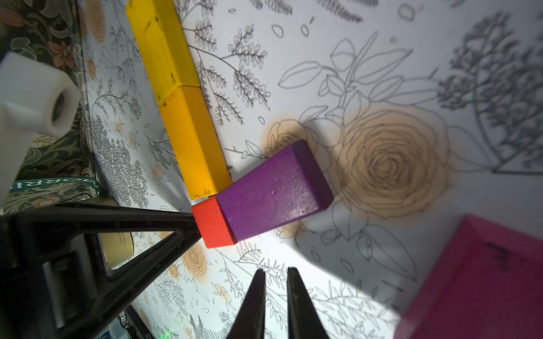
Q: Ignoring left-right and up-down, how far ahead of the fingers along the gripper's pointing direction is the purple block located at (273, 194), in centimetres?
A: Roughly 0.9 centimetres ahead of the tips.
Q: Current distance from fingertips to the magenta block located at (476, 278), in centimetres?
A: Estimated at 7.6 centimetres.
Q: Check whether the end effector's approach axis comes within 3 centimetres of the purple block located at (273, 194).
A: No.
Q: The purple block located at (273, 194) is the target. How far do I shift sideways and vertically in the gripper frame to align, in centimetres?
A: Move 0.1 centimetres left and 4.1 centimetres up.
